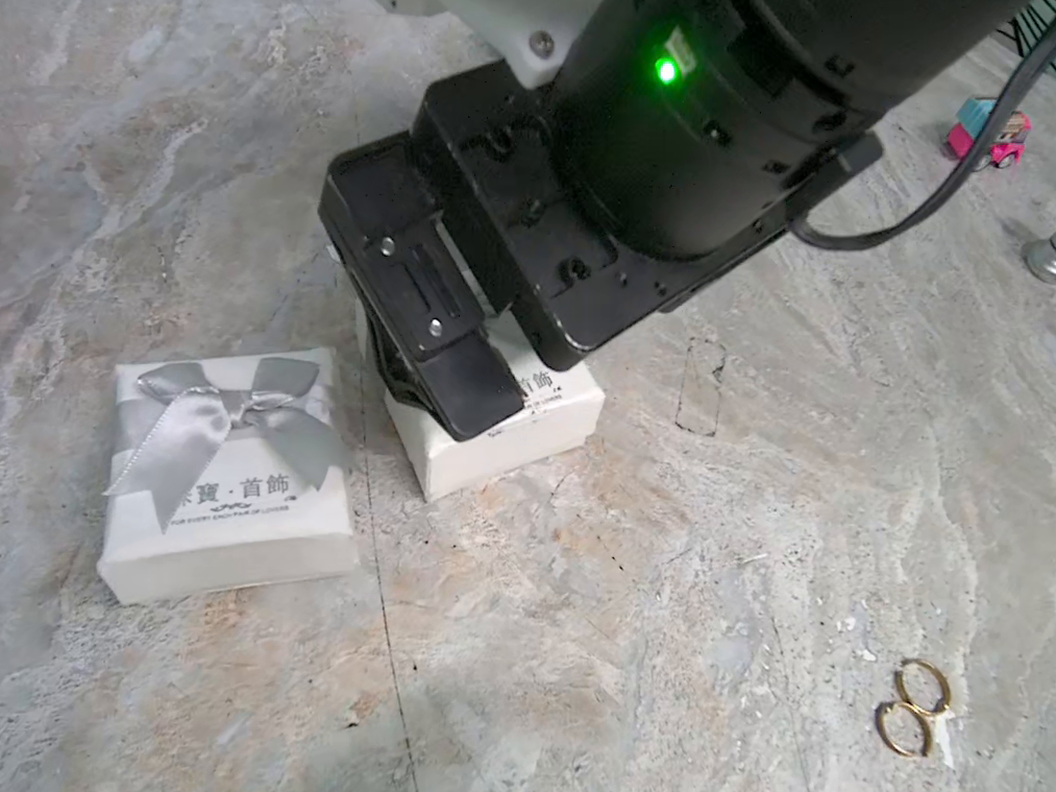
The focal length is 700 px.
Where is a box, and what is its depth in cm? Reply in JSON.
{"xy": [260, 523], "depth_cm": 21.9}
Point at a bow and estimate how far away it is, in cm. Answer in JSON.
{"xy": [183, 414], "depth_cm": 22.8}
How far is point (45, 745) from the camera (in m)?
0.21
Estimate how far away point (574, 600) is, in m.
0.27
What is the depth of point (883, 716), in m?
0.26
